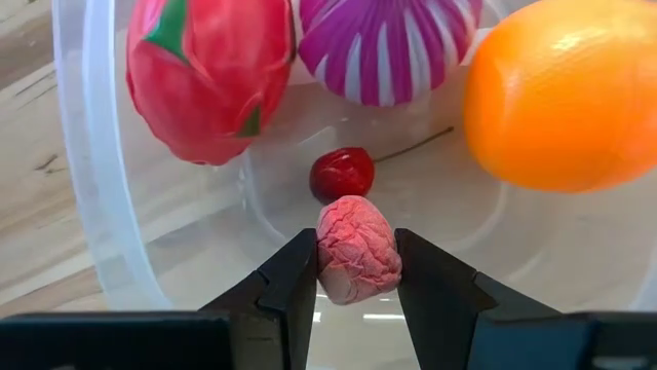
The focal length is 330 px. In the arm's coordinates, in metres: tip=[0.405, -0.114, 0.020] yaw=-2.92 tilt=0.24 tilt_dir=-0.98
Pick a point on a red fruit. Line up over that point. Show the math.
Red fruit: at (343, 169)
Where the gripper would land: (361, 245)
Offset right in the image ≈ -0.007 m
Offset up in the image ≈ 0.024 m
Image right, in the arm's axes = (cos(yaw), sin(yaw)) = (cos(-2.92), sin(-2.92)) = (-0.976, -0.220)
Image up, in the arm's axes = (-sin(yaw), cos(yaw)) = (0.220, -0.976)
Move = offset right × image right + offset up × image up = -0.007 × (-0.976, -0.220) + 0.024 × (0.220, -0.976) = (0.012, -0.022) m
Goal = tip + move = (0.405, -0.114) + (0.012, -0.022) = (0.417, -0.136) m
Distance to move = √(0.012² + (-0.022)²) = 0.025 m
Lined up already (within 0.02 m)? 0.025 ≥ 0.02, so no
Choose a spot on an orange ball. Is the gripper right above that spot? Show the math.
Orange ball: at (562, 91)
Where the gripper would land: (361, 245)
Offset right in the image ≈ 0.047 m
Offset up in the image ≈ 0.046 m
Image right, in the arm's axes = (cos(yaw), sin(yaw)) = (cos(-2.92), sin(-2.92)) = (-0.976, -0.220)
Image up, in the arm's axes = (-sin(yaw), cos(yaw)) = (0.220, -0.976)
Move = offset right × image right + offset up × image up = 0.047 × (-0.976, -0.220) + 0.046 × (0.220, -0.976) = (-0.036, -0.055) m
Goal = tip + move = (0.405, -0.114) + (-0.036, -0.055) = (0.369, -0.169) m
Distance to move = √((-0.036)² + (-0.055)²) = 0.066 m
Lined up (within 0.02 m)? 0.066 ≥ 0.02, so no
